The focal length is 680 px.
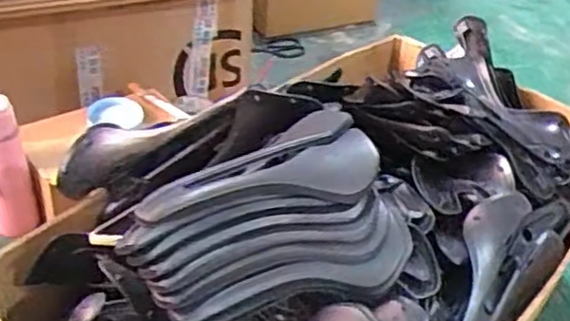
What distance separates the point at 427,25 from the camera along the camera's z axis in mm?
1907

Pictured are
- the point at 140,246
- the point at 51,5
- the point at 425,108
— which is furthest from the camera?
the point at 51,5

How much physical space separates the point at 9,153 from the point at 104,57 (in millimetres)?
333

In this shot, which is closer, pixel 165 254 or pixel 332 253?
pixel 165 254

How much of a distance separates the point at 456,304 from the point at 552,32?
4.160ft

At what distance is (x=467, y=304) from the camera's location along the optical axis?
72.6 cm

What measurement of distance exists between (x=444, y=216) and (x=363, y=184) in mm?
216

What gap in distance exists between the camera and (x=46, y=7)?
119.7 cm

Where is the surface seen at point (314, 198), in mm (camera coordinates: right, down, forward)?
(27, 34, 612)

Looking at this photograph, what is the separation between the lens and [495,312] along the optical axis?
74.3cm

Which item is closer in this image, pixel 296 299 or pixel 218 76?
pixel 296 299

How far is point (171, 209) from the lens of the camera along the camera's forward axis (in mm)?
547

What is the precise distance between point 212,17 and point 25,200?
51.2 cm

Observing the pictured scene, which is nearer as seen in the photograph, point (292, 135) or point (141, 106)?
point (292, 135)

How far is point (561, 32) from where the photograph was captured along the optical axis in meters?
1.77

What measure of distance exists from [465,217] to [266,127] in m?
0.26

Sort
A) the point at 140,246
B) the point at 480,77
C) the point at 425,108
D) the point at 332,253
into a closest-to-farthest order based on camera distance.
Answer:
the point at 140,246
the point at 332,253
the point at 425,108
the point at 480,77

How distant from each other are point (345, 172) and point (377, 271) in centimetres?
9.5

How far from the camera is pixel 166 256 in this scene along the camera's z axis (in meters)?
0.55

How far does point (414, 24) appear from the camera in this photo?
75.62 inches

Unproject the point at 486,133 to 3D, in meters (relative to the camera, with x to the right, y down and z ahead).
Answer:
(0.278, -0.037, 0.916)

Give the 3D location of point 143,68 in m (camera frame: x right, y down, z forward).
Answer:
(-0.288, -0.189, 1.437)

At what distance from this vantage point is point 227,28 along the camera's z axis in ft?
4.99
